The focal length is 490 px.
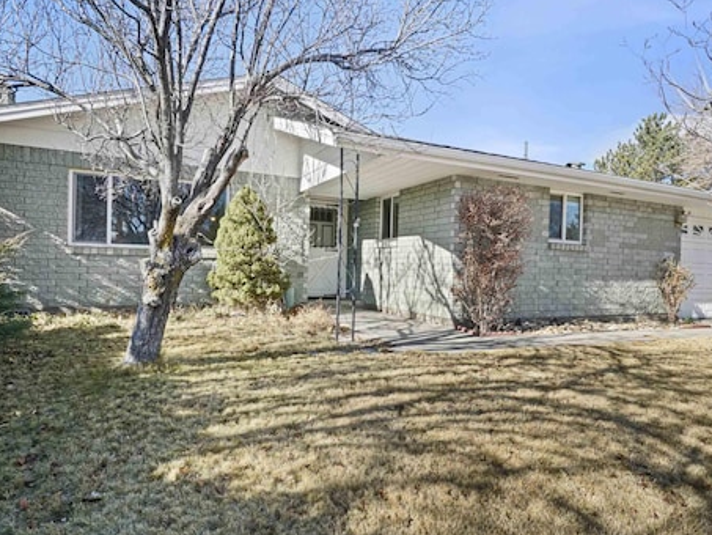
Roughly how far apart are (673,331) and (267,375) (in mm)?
8491

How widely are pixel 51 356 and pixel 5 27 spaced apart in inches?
152

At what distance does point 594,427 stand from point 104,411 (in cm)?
417

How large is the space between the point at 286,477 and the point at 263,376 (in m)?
2.24

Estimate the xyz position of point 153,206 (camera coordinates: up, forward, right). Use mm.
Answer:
(1244, 10287, -4169)

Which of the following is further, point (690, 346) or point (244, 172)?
point (244, 172)

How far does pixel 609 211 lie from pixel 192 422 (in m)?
10.1

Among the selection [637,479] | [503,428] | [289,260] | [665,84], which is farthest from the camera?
[289,260]

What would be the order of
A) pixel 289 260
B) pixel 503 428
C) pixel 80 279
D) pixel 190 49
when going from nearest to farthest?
pixel 503 428 → pixel 190 49 → pixel 80 279 → pixel 289 260

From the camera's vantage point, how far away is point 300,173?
37.2 ft

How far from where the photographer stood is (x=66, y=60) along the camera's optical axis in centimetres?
658

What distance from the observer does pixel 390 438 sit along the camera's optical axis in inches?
148

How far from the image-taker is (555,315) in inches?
404

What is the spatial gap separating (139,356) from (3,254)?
140 inches

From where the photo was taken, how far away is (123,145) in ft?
20.8

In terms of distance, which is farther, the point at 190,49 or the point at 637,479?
the point at 190,49

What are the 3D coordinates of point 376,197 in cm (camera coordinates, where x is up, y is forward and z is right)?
(178, 1257, 53)

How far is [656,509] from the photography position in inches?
115

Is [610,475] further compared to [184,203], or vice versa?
[184,203]

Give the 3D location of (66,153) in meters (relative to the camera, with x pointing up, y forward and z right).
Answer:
(2.16, 9.53, -5.48)

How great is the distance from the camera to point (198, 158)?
34.5 feet

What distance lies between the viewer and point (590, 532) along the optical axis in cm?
267

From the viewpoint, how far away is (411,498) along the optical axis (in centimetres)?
294
